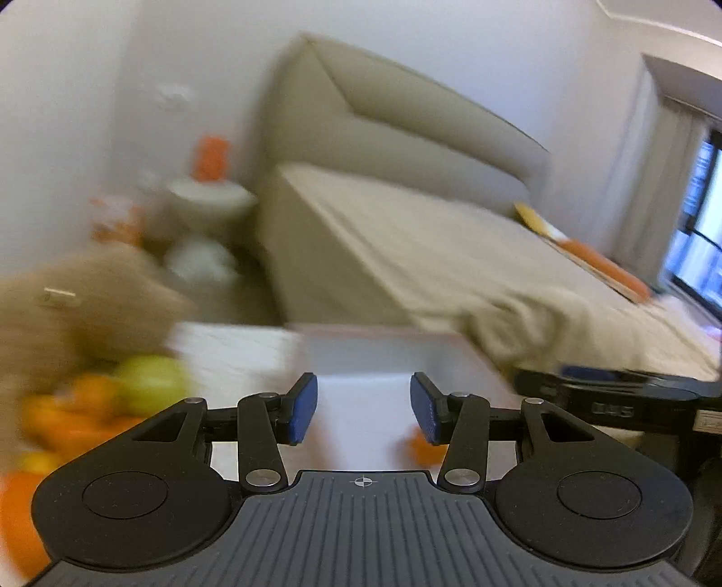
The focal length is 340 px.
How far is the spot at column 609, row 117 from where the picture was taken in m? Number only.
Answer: 1.90
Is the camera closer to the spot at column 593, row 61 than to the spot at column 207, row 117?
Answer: No.
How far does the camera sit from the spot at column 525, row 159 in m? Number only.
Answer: 1.78
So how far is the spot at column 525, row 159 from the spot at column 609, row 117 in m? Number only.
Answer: 1.21
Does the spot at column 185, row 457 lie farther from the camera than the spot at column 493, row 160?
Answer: No.
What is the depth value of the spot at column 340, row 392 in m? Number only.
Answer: 0.34
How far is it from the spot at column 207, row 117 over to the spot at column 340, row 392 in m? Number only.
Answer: 1.37
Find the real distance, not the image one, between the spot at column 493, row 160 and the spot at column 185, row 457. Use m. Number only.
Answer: 1.99
